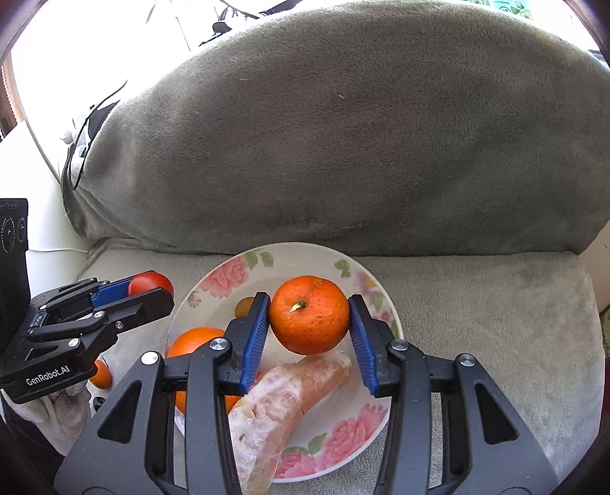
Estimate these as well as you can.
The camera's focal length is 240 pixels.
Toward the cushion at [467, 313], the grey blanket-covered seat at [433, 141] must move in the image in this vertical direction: down.
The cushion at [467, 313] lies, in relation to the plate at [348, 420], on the right side of it in the image.
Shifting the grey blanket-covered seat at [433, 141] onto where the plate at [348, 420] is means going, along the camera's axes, 4.7 cm to the left, 15.7 cm down and 0.5 cm back.
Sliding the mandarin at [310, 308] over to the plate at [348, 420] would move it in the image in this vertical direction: down.
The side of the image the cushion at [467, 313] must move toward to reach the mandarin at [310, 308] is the left.
